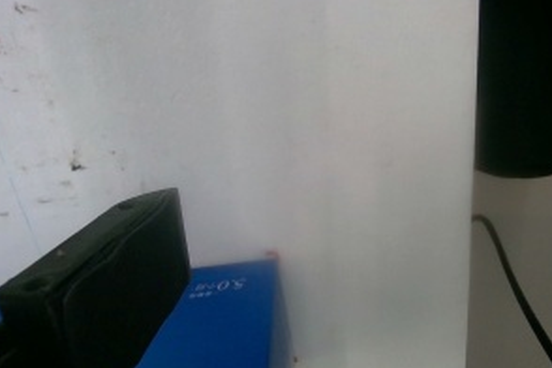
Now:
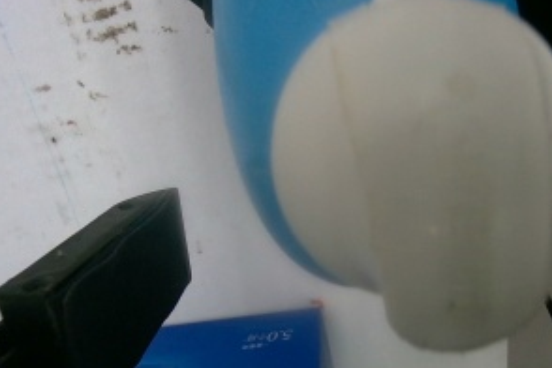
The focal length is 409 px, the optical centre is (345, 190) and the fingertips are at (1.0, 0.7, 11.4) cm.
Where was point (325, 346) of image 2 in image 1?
[280, 303]
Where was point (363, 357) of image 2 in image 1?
[321, 313]
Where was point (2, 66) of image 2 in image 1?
out of view
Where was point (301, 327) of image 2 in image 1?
[255, 279]
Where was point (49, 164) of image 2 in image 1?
out of view
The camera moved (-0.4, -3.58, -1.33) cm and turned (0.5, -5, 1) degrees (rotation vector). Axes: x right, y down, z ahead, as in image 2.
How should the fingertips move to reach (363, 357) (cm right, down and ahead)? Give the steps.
Same point in image 1: (321, 313)
Lens distortion: small
Without the rotation = (321, 313) rotated by (-0.5, 5, -1) degrees = (359, 317)
Disparity in y = 317 - 357 = -40 px
Pixels from centre = 317 - 190 = 127 px
Depth = (focal length × move down - pixels from centre × move ahead) / disparity = (409 × (-3.58) - 127 × (-1.33)) / (-40) = (-1464.22 - (-168.91)) / (-40) = -1295.31 / (-40) = 32.4 cm
Right of the camera ≈ 1.4 cm
Down from the camera ≈ 13.4 cm
From the fingertips = (right, down, depth) - fingertips = (1.4, 13.4, 32.4) - (1.0, 0.7, 11.4) = (0.4, 12.7, 21.0) cm
Between the fingers? no
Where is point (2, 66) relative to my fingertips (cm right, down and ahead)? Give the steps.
Same point in image 1: out of view, so can't triangulate
Depth by eye ≈ 24.0 cm
Right of the camera ≈ -20.4 cm
Down from the camera ≈ -7.3 cm
From the fingertips = (right, down, depth) - fingertips = (-20.4, -7.3, 24.0) - (1.0, 0.7, 11.4) = (-21.4, -8.0, 12.6) cm
Between the fingers? no
